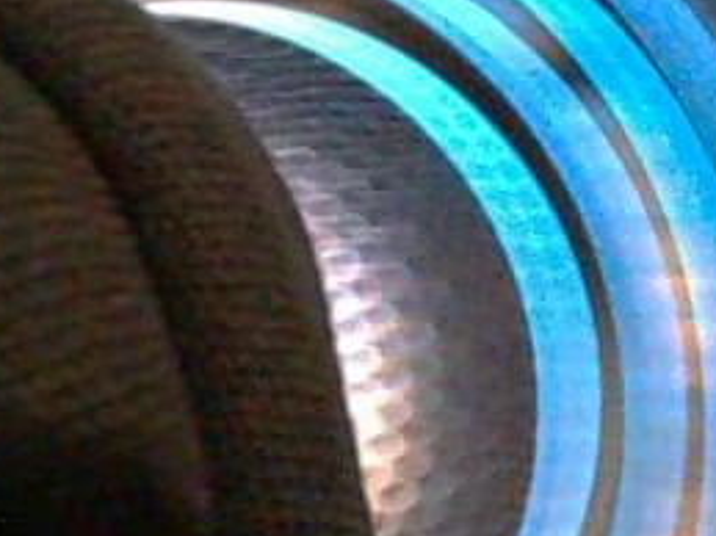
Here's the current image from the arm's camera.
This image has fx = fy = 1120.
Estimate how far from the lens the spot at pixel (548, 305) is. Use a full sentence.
In this image, the depth of the spot at pixel (548, 305) is roughly 47.3 centimeters.
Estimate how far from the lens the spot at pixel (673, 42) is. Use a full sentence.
In this image, the depth of the spot at pixel (673, 42) is roughly 46.1 centimeters.
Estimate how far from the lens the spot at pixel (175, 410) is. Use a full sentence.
In this image, the depth of the spot at pixel (175, 410) is roughly 6.5 centimeters.
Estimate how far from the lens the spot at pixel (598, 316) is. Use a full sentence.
In this image, the depth of the spot at pixel (598, 316) is roughly 46.9 centimeters.
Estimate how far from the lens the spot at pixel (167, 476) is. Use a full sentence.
In this image, the depth of the spot at pixel (167, 476) is roughly 6.4 centimeters.
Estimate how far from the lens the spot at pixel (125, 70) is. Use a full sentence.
In this image, the depth of the spot at pixel (125, 70) is roughly 6.5 centimeters.
